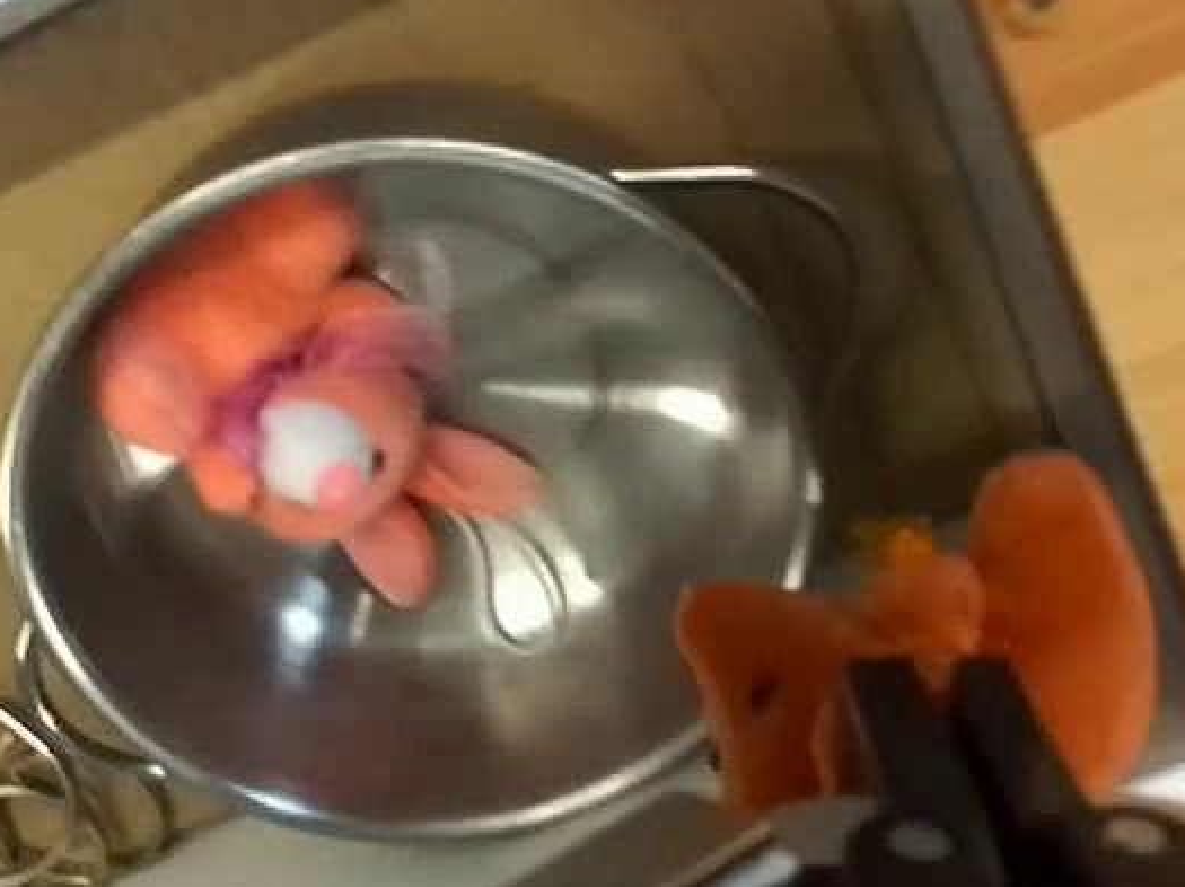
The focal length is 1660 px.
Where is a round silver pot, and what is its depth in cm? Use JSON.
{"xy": [319, 730], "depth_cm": 27.4}
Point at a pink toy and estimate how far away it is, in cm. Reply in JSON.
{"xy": [285, 375], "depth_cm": 25.8}
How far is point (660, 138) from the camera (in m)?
0.266
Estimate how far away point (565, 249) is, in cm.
26.7
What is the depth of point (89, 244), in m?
0.272
